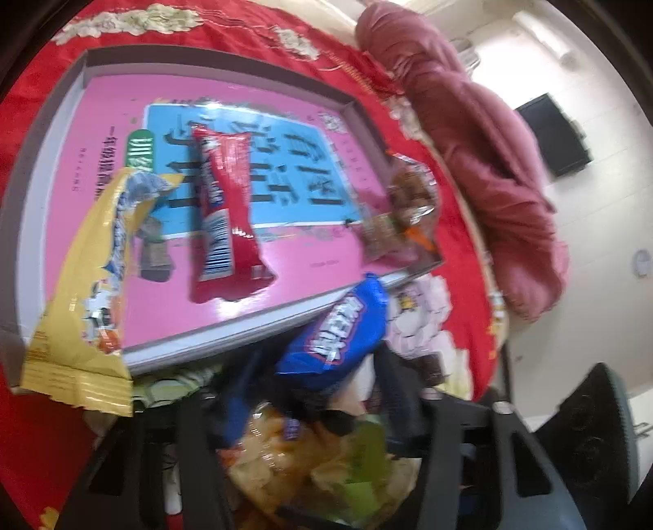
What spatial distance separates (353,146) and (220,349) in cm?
25.2

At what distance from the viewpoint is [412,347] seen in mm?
201

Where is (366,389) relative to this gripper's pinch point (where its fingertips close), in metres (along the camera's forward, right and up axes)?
(0.028, 0.031, -0.041)

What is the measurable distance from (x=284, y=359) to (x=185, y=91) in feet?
0.677

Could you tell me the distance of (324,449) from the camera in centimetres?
9.9

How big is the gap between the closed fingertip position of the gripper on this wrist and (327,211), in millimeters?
102

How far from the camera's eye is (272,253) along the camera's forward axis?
14.3 cm

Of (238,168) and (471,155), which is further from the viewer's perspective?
(471,155)

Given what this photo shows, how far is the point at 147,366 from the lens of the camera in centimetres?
6.5

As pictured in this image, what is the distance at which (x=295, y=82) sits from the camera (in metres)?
0.202

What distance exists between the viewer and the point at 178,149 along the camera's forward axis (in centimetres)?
12.3

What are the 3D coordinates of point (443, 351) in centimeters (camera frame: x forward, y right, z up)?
(22.4, 12.2, -7.2)

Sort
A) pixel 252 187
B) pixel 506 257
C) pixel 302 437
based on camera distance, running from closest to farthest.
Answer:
pixel 302 437, pixel 252 187, pixel 506 257

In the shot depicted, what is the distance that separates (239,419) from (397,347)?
147 millimetres

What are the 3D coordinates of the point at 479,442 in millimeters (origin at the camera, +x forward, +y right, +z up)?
(60, 54, -56)

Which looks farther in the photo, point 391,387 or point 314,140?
point 314,140

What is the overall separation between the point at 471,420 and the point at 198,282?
121mm

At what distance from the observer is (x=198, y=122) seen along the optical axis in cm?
13.7

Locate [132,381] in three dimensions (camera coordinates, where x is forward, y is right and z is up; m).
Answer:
(0.072, -0.074, -0.040)

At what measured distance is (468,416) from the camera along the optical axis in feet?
0.211

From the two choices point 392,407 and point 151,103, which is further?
point 151,103

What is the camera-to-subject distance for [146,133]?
0.362 ft

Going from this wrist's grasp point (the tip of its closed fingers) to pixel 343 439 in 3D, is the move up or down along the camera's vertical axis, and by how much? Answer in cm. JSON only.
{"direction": "down", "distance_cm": 4.1}

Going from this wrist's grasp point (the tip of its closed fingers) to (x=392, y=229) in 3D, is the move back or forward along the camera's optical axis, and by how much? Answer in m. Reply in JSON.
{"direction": "forward", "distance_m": 0.057}

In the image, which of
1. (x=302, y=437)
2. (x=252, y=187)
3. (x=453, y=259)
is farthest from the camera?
(x=453, y=259)

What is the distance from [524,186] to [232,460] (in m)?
0.724

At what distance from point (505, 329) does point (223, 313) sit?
0.638 meters
